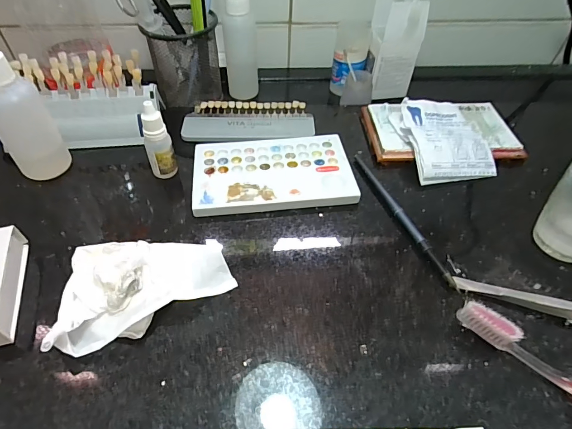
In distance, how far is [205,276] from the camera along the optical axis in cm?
25.8

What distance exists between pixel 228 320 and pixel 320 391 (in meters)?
0.08

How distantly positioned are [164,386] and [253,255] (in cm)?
11.8

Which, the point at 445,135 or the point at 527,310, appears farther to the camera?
the point at 445,135

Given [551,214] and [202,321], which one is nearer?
[202,321]

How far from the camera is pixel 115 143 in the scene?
0.39 meters

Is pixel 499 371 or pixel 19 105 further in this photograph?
pixel 19 105

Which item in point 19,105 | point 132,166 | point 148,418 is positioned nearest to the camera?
point 148,418

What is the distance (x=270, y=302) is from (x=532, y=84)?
53.7cm

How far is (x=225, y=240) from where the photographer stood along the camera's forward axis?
310mm

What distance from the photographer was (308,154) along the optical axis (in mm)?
378

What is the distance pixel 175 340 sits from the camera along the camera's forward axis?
251mm

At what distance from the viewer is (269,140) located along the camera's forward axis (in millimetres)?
394

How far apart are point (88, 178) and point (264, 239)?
0.20 meters

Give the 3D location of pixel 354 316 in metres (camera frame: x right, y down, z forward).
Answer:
(0.050, 0.076, 0.269)

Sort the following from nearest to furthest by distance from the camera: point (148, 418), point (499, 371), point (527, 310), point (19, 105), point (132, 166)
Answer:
point (148, 418) < point (499, 371) < point (527, 310) < point (19, 105) < point (132, 166)

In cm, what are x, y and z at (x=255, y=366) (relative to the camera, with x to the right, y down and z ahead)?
(-2.1, 10.3, 24.2)

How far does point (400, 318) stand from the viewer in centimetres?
27.0

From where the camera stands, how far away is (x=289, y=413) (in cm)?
22.0

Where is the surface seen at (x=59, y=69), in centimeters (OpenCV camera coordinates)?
(-22.9, -14.6, 36.6)

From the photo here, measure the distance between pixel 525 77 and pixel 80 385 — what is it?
2.197ft

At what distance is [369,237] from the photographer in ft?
1.05

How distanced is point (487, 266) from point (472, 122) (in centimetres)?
18.3
